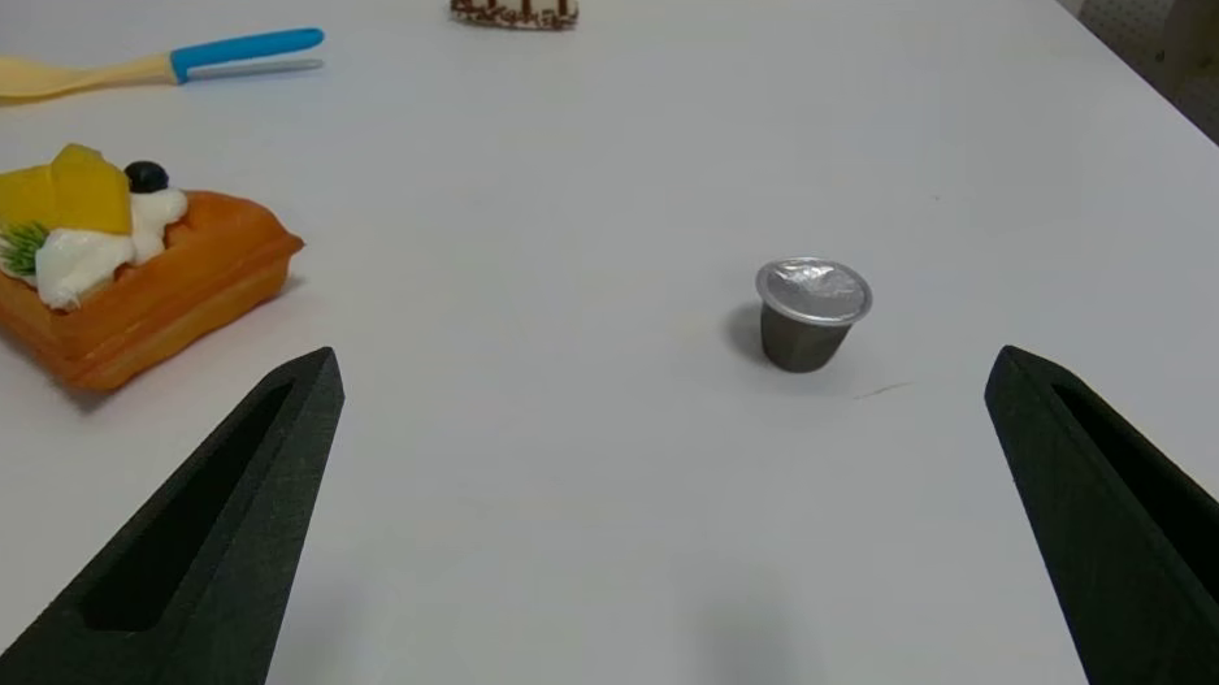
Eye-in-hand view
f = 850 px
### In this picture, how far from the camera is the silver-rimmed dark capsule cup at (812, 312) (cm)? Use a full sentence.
The camera is separated from the silver-rimmed dark capsule cup at (812, 312) by 26.9 cm.

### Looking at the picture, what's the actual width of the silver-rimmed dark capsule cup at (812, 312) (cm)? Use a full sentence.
Measured across, the silver-rimmed dark capsule cup at (812, 312) comes to 3.5 cm.

